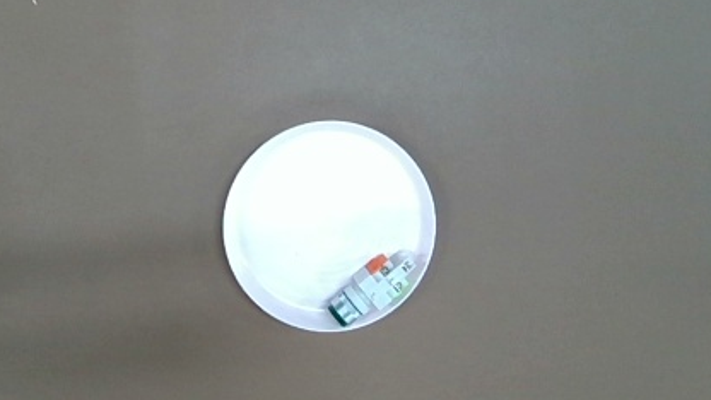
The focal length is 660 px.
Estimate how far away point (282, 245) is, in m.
0.589
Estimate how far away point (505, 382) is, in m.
0.609
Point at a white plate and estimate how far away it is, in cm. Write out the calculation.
Position in the image: (329, 197)
Edge pixels: (224, 226), (434, 226)
Span in pixels = 434 - 224 = 210 px
True span ≈ 18.4 cm
Distance from the camera = focal length * true span / span in pixels = 660 * 18.4 / 210 = 57.8 cm
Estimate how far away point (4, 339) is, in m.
0.602
